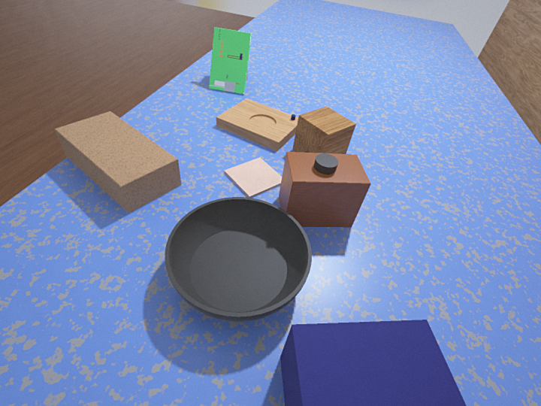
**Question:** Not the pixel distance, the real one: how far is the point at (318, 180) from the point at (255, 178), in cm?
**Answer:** 11.0 cm

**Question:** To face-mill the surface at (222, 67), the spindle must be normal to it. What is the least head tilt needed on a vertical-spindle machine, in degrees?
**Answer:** 65°

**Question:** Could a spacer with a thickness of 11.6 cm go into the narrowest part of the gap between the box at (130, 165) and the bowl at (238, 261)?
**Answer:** no

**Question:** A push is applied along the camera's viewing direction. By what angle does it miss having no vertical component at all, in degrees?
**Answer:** 44°

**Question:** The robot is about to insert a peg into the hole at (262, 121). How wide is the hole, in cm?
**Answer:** 4.2 cm

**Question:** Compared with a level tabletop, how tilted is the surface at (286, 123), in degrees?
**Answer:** 0°

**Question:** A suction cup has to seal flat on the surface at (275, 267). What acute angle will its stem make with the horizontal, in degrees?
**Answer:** 90°

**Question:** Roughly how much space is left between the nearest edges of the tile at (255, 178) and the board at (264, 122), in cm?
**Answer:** 3.2 cm

